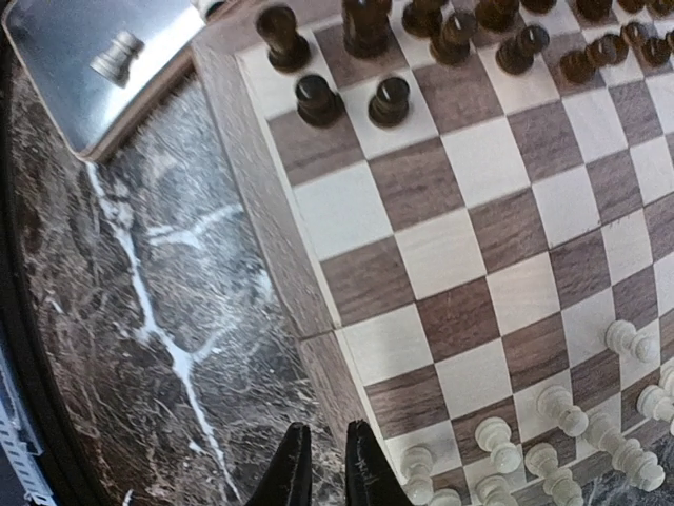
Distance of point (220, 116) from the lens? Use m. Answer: 0.137
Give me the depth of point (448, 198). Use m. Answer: 0.133
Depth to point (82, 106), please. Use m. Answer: 0.163
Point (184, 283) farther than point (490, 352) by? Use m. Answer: 0.035
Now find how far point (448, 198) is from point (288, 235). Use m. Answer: 0.064
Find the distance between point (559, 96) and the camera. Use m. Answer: 0.123
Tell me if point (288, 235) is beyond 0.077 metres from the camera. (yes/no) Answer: Yes.
